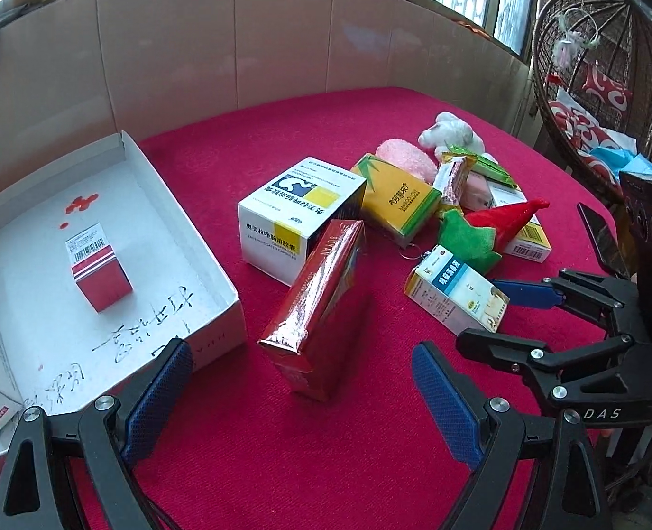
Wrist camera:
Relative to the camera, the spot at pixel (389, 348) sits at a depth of 17.1 cm.
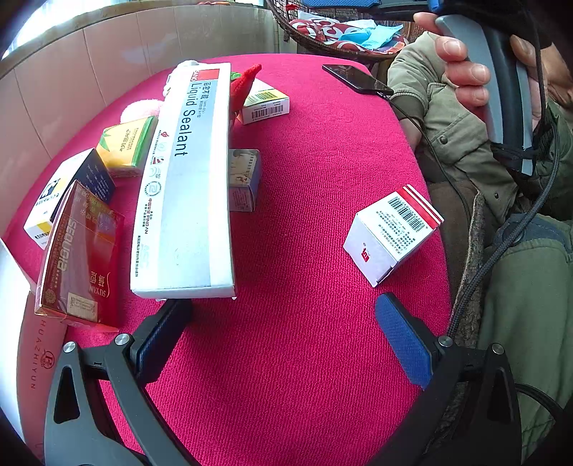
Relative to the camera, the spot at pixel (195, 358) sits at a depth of 9.7 cm.
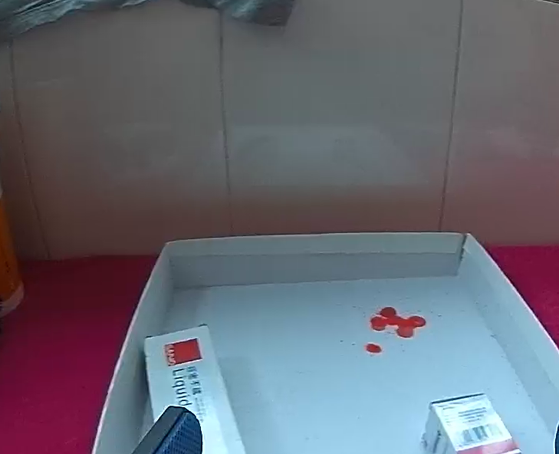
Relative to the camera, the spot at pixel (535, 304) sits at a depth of 34.6 cm.
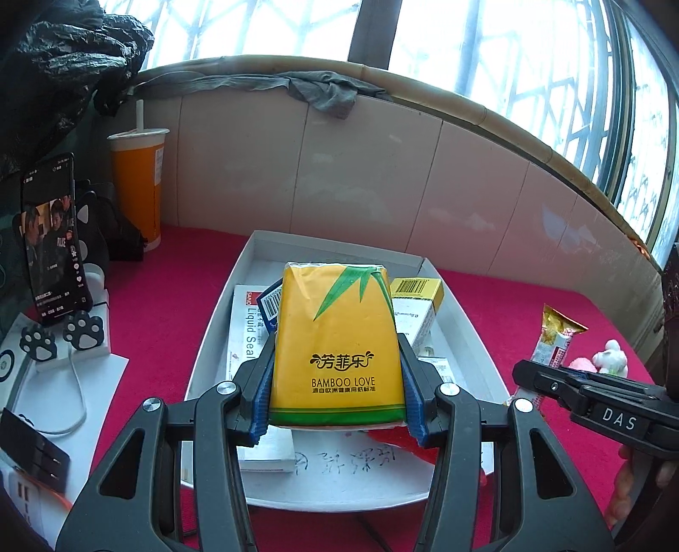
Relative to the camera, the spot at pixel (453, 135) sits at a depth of 33.2 cm.
